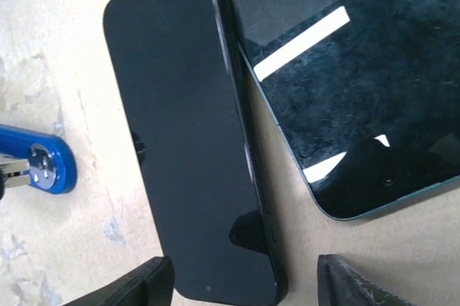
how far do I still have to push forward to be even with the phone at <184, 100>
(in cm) 5.4 cm
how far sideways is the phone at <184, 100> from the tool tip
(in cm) left 2.6 cm
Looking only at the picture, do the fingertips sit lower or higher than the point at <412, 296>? higher
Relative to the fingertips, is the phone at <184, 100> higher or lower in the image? higher
